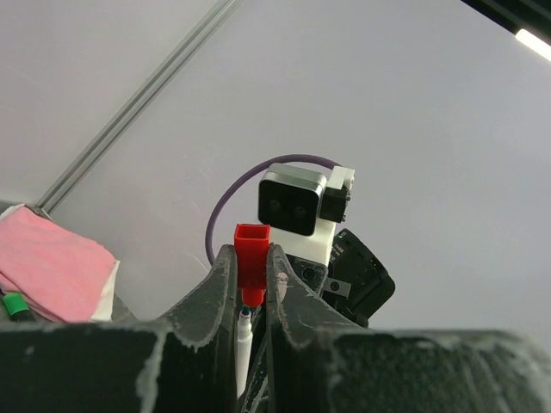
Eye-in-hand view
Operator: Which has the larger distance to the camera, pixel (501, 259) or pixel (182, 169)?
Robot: Pixel (182, 169)
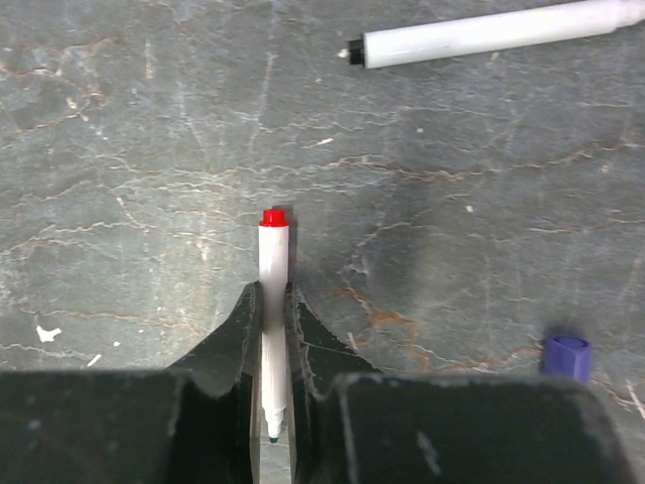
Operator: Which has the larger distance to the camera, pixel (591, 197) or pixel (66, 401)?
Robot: Pixel (591, 197)
